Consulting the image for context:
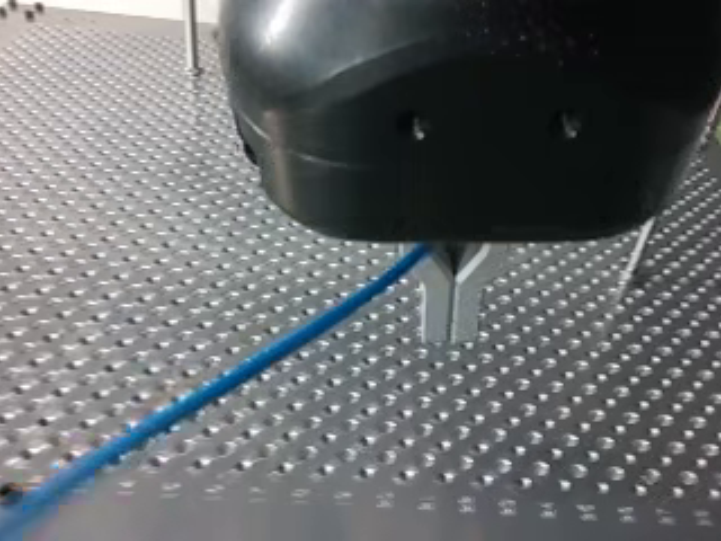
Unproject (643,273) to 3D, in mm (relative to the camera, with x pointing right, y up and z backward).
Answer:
(210, -2, -499)

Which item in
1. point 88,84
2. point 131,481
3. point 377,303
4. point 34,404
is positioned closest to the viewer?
point 131,481

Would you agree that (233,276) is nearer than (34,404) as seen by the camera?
No

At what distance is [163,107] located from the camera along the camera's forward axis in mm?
652

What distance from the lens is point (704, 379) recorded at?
41.3 centimetres

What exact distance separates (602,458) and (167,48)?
638 millimetres

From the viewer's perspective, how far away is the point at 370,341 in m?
0.42

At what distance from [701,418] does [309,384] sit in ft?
0.74

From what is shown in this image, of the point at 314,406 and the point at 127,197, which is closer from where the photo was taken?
the point at 314,406

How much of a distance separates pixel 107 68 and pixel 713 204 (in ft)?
1.95

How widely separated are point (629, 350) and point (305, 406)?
212mm

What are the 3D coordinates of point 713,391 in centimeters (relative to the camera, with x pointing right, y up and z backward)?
(21.4, -7.3, -40.3)

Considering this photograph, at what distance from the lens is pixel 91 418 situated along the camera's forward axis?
0.35m

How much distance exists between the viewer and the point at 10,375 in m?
0.37

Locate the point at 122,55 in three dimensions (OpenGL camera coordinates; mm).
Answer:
(-249, 225, -745)

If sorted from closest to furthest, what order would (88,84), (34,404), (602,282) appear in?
(34,404), (602,282), (88,84)

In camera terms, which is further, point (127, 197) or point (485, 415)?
point (127, 197)

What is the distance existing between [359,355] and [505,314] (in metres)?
0.11

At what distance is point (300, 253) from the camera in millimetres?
483

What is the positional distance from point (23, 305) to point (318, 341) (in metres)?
0.17

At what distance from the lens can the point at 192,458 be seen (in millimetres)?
335

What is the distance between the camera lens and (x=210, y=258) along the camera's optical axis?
47.1cm

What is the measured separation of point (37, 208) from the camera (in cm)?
50.0
